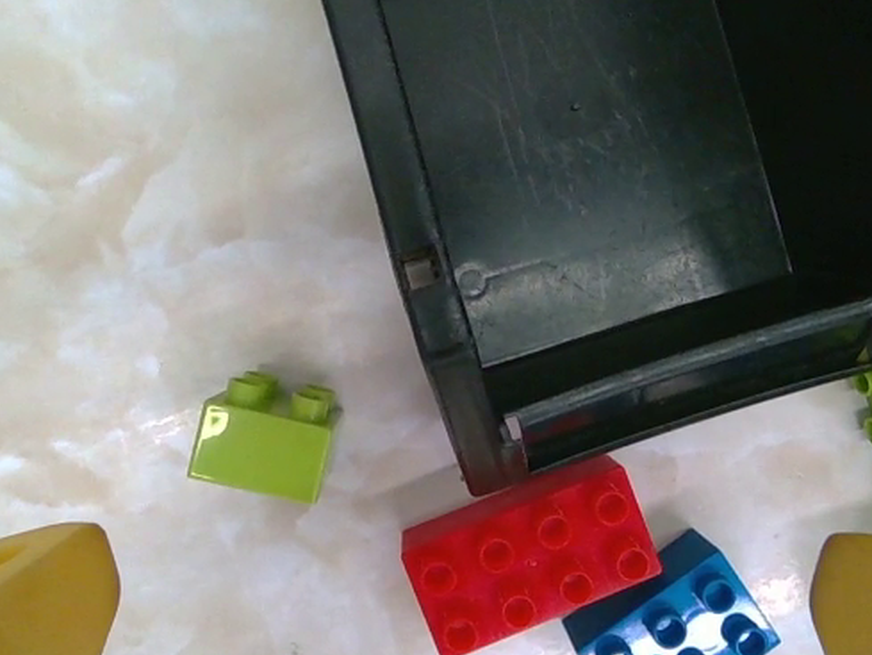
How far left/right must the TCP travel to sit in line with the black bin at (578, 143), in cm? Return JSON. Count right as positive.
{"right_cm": 3.2}
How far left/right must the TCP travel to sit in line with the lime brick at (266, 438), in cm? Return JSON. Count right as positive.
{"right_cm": -4.7}
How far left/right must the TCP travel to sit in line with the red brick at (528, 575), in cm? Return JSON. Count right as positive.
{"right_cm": 1.7}
